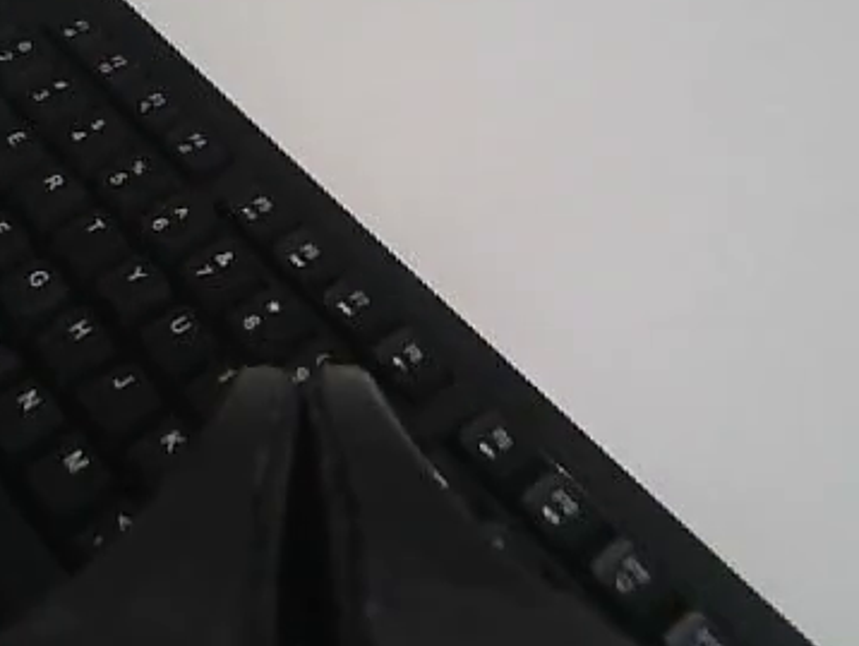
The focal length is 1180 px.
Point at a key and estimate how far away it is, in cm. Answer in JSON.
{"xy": [118, 402], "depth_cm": 26.4}
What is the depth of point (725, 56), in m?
0.373
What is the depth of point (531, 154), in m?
0.342
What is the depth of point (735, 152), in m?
0.347
